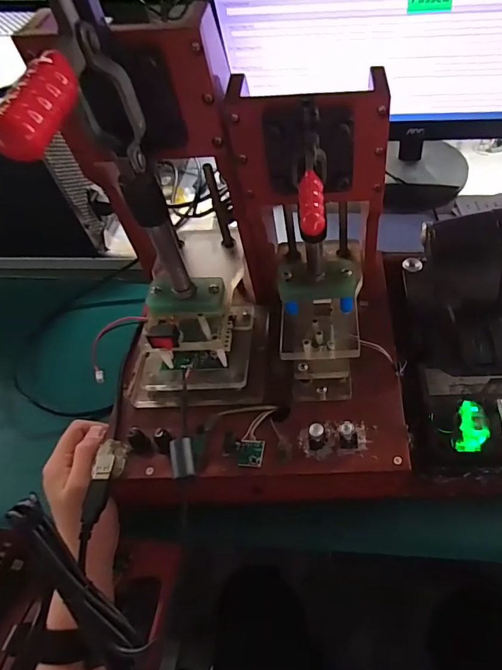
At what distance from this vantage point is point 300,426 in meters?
0.360

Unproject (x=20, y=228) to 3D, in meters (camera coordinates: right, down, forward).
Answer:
(-0.330, -0.158, 0.725)

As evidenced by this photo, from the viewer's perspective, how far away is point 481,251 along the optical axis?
368 mm

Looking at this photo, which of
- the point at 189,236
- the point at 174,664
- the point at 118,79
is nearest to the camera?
the point at 118,79

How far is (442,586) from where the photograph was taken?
2.093 feet

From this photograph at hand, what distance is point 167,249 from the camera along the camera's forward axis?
12.96 inches

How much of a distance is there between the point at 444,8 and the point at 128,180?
418 mm

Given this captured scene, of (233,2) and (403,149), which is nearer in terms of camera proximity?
(233,2)

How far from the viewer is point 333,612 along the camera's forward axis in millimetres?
663

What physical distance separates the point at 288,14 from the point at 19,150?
17.62 inches

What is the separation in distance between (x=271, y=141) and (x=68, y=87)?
0.389ft

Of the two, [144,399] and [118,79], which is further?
[144,399]

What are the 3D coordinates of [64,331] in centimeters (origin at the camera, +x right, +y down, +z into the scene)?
(-21.3, -0.3, 57.2)

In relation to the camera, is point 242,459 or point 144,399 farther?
point 144,399

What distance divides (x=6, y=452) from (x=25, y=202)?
1.255ft

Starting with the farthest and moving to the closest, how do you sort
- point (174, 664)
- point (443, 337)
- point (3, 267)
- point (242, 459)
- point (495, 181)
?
point (174, 664), point (3, 267), point (495, 181), point (443, 337), point (242, 459)

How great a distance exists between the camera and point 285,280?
34.9cm

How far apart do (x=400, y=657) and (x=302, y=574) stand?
190 mm

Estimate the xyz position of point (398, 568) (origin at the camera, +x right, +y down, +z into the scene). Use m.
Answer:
(0.248, 0.384, 0.671)

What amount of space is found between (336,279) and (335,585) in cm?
56.3

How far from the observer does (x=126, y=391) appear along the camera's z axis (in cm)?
40.9

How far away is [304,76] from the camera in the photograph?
537 millimetres

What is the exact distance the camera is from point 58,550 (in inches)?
12.87
